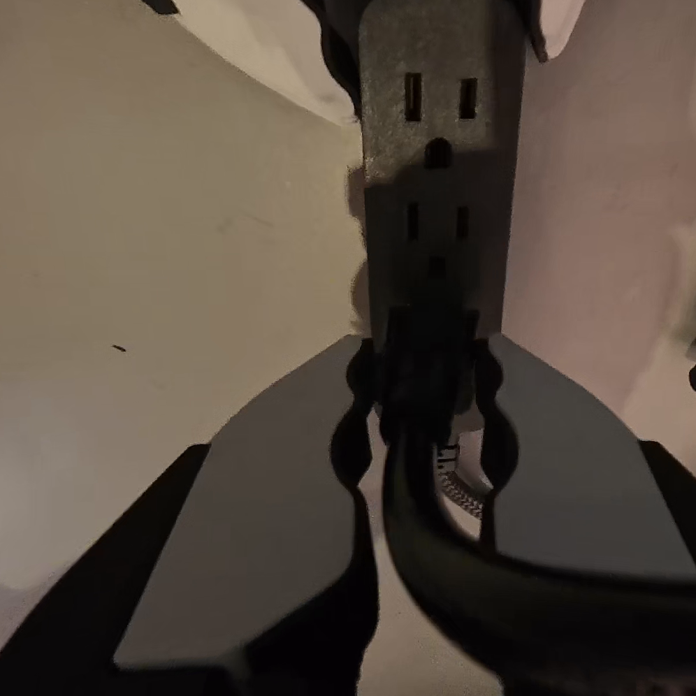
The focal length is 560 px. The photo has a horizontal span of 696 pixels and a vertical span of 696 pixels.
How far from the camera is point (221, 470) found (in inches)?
3.68

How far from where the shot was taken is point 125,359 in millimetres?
218

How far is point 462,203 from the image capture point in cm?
14.2

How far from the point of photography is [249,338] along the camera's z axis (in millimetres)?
203

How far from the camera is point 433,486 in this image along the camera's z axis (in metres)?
0.093

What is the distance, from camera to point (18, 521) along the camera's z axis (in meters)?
0.272

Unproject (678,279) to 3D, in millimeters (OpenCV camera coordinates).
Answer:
(104, -21, 162)

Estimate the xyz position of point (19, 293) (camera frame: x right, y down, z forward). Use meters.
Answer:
(-0.107, -0.017, 0.212)

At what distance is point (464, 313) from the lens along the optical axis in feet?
0.447

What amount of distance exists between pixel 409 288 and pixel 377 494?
10.4 centimetres

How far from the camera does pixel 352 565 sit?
7.3 centimetres

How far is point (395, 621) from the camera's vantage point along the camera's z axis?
264mm

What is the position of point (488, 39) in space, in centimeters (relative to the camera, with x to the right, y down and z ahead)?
(3.3, -6.7, 12.5)
